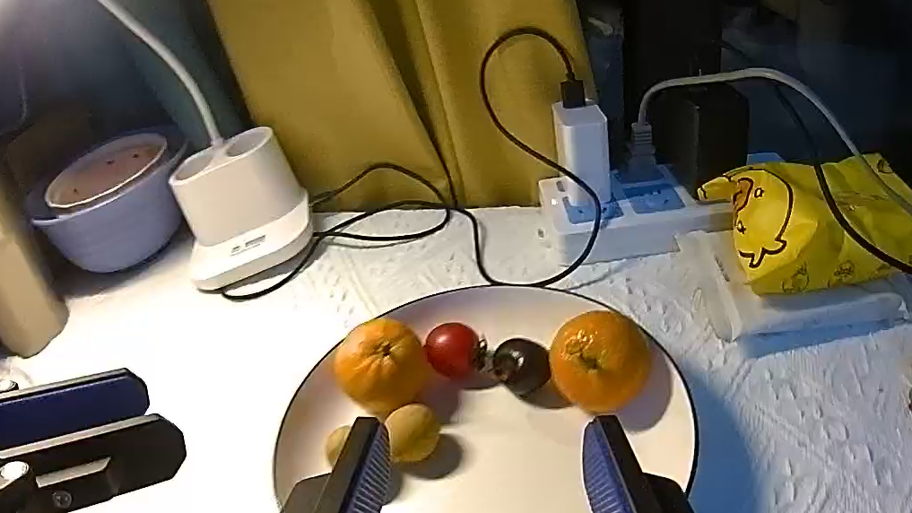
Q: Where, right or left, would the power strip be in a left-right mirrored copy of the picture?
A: left
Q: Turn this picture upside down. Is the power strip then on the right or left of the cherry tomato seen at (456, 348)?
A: left
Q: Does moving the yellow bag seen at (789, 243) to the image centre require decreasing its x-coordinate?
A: yes
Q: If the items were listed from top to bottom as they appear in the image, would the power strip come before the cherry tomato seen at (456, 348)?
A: yes
